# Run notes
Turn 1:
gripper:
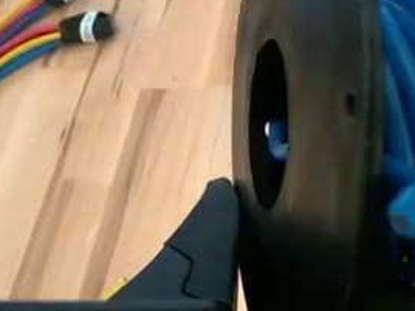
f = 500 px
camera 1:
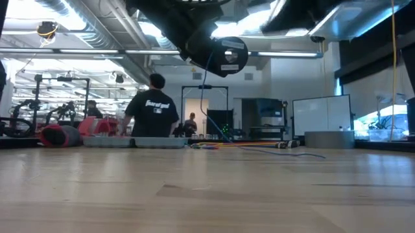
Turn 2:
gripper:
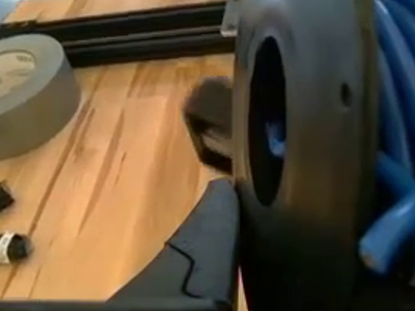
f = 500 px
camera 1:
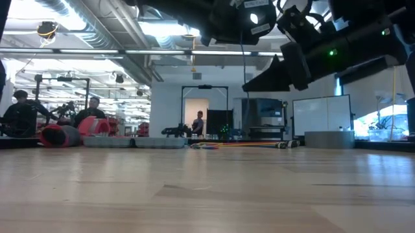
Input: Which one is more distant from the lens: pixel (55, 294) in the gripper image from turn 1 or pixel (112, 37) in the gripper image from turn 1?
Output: pixel (112, 37) in the gripper image from turn 1
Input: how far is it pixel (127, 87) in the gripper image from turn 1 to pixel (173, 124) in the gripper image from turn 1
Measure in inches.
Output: 1.9 inches
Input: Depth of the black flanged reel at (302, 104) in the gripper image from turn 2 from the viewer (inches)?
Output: 3.1 inches
